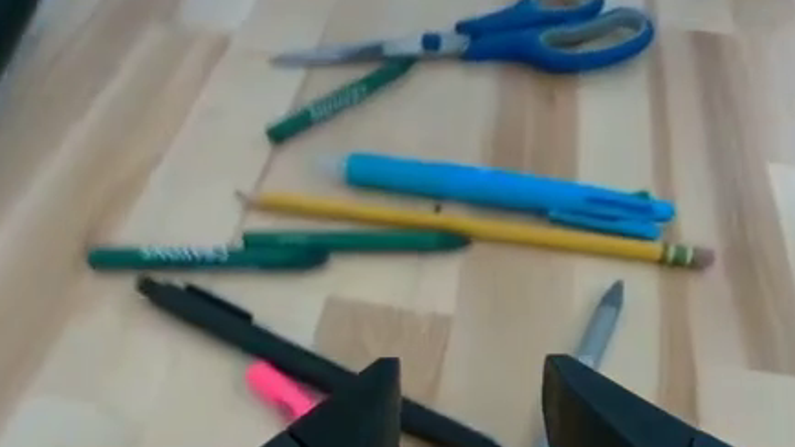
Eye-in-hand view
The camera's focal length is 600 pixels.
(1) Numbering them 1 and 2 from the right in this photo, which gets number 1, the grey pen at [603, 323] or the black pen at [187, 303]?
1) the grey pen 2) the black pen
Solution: 1) the grey pen
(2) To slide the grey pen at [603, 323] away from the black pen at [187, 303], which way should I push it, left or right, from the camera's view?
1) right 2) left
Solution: 1) right
